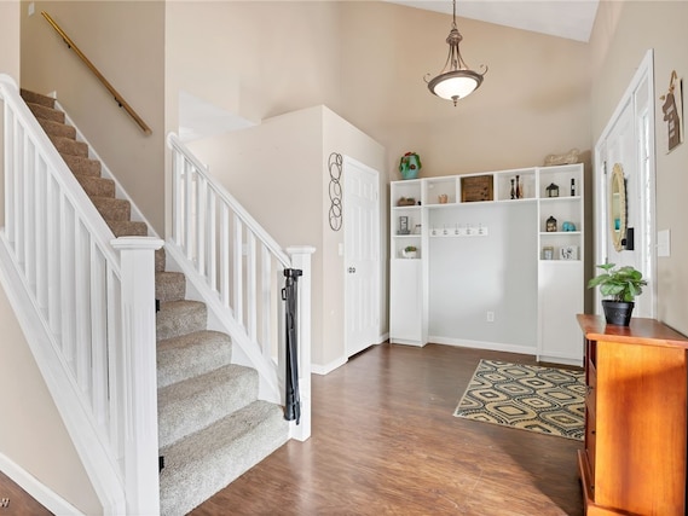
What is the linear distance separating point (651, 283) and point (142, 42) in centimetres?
410

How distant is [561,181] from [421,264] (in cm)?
180

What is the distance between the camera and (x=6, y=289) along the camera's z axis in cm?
195

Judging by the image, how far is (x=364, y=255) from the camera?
473 cm

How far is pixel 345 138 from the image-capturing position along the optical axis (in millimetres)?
4289

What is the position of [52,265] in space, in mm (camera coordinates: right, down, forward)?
(-1444, 36, 1829)

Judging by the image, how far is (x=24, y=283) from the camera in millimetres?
1958

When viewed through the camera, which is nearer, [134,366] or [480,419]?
[134,366]

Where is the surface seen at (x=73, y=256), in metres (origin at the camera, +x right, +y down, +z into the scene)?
(-1.35, -0.01, 1.84)

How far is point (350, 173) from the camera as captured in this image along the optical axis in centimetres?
437

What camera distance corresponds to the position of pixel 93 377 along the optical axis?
1.66 m

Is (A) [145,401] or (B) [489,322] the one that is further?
(B) [489,322]

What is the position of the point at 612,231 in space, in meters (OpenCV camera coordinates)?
(2.06, -0.20, 3.02)

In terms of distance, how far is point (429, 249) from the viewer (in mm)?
5101

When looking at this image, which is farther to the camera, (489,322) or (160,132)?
(489,322)

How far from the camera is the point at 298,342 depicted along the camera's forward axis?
2464 millimetres

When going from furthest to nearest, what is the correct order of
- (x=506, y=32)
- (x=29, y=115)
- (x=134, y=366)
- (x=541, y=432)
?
(x=506, y=32) > (x=541, y=432) > (x=29, y=115) > (x=134, y=366)

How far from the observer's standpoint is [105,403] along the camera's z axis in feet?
5.40

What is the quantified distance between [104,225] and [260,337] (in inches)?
111

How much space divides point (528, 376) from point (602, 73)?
284cm

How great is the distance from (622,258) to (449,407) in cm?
173

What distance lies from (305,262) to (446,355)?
105 inches

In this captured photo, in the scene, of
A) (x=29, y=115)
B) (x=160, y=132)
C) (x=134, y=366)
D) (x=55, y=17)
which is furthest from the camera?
(x=55, y=17)
